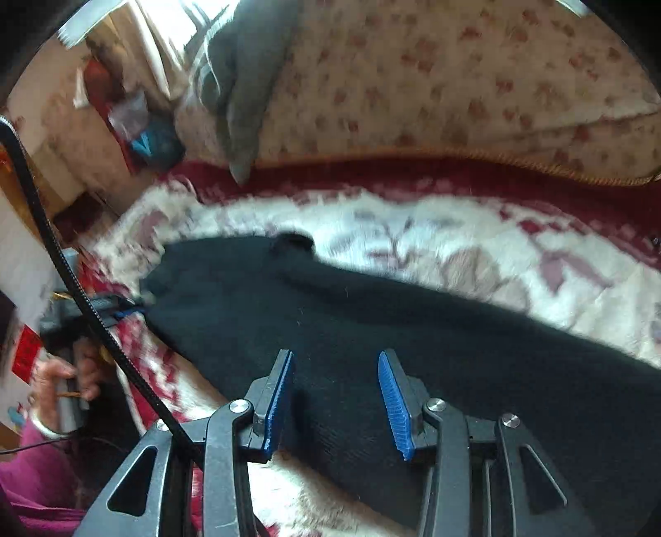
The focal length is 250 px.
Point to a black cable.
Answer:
(83, 298)

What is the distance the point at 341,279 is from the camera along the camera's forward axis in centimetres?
16.9

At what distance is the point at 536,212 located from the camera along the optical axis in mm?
190

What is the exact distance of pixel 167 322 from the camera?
0.746 feet

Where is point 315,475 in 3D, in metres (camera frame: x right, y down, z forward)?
(-0.010, 0.107, 0.119)

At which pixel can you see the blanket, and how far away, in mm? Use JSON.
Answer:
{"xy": [453, 248], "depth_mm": 183}

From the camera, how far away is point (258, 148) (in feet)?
1.607

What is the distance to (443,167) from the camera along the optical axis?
291 millimetres

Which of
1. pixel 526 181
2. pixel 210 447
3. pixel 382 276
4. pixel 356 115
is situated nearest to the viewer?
pixel 210 447

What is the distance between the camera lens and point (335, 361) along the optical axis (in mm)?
143

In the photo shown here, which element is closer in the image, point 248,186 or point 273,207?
point 273,207

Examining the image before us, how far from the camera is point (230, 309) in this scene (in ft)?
0.655

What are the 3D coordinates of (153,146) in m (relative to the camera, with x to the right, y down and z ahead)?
(-0.781, -0.630, 0.765)

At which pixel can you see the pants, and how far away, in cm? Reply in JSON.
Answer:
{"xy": [372, 314], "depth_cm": 15.5}

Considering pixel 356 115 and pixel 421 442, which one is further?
pixel 356 115

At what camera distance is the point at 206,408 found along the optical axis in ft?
0.601

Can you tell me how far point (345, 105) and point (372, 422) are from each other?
437 mm

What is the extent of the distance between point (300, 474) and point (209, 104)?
0.739 metres

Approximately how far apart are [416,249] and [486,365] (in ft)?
0.369

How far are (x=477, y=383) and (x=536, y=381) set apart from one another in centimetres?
3.5
